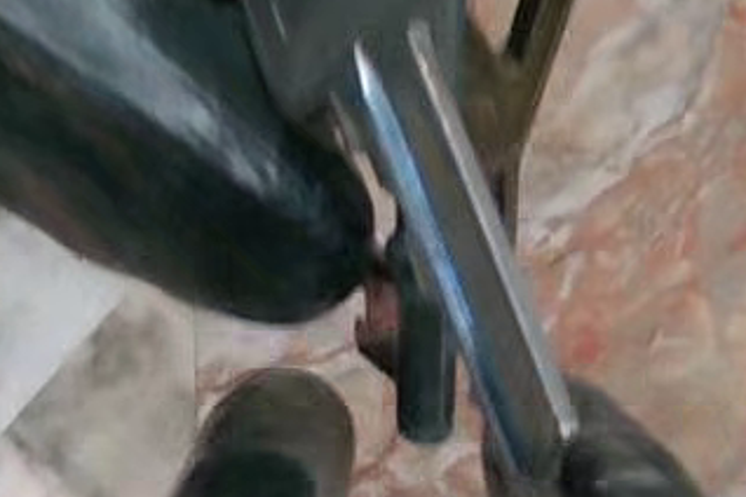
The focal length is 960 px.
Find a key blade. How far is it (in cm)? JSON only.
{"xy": [411, 127], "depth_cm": 7.3}
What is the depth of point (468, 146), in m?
0.074
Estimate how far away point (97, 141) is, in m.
0.077
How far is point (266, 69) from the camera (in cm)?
8.0
